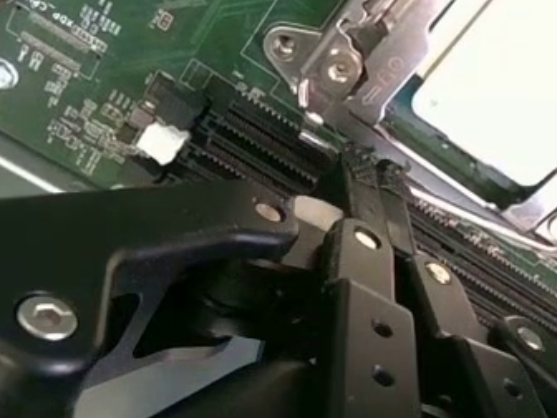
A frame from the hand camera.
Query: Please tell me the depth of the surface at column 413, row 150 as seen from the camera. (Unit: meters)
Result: Roughly 0.158 meters.
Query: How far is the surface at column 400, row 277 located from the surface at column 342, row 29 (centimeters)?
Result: Roughly 5.5 centimeters.
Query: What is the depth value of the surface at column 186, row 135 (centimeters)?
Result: Roughly 14.8 centimeters.
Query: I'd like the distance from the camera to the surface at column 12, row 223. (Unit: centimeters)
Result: Roughly 8.2 centimeters.
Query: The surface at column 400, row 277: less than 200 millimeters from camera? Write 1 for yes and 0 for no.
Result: 1
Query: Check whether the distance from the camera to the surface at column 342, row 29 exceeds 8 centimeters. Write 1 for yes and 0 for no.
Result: 1
